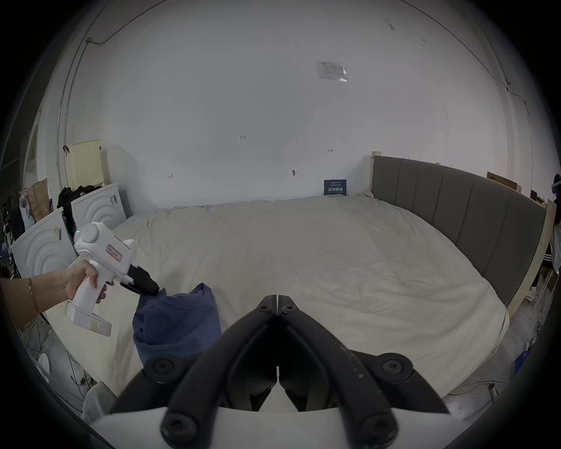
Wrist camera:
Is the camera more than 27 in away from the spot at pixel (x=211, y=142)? yes
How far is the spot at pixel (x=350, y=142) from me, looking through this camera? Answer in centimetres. approximately 105.0 cm
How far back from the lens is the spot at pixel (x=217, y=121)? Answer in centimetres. approximately 97.6 cm
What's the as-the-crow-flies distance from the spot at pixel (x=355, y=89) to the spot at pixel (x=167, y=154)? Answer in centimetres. approximately 153.0 cm
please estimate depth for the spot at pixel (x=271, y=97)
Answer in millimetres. approximately 922 mm
